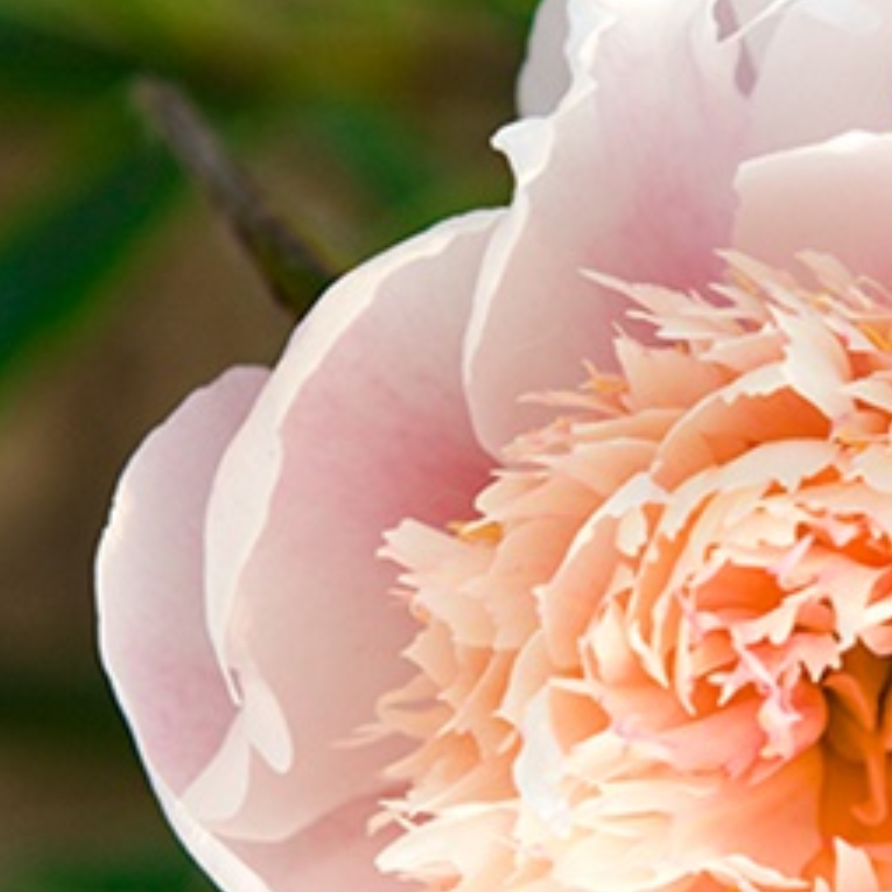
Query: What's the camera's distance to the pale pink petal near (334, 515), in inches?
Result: ~13.8 inches
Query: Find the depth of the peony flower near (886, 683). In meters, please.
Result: ~0.355 meters
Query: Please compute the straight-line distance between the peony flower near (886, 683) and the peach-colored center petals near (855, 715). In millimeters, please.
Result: ~4 millimeters
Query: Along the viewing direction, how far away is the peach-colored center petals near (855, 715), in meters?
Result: ~0.356 meters
